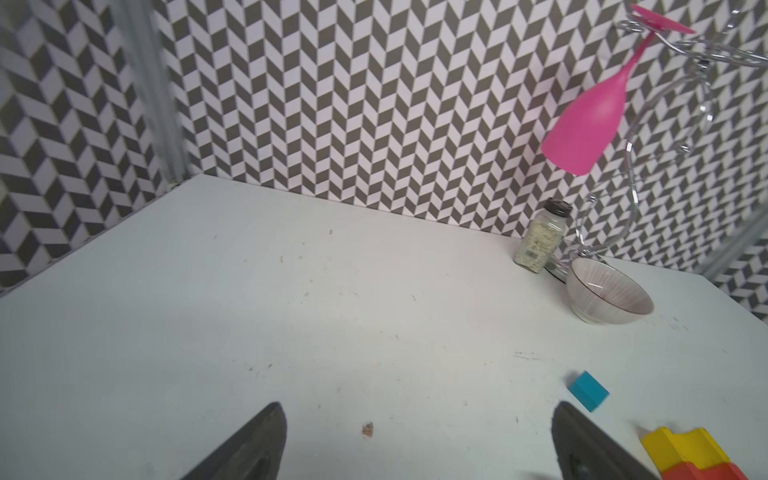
What planar move lines the claw up with the yellow block, no forward motion? right by 27.7 cm, down by 18.1 cm
Tell me which way, left or right, the TCP should go for the spice jar. right
how much further does the gripper need to advance to be level with the spice jar 34.8 cm
How far to go forward till I'm level with the yellow block? 9.4 cm
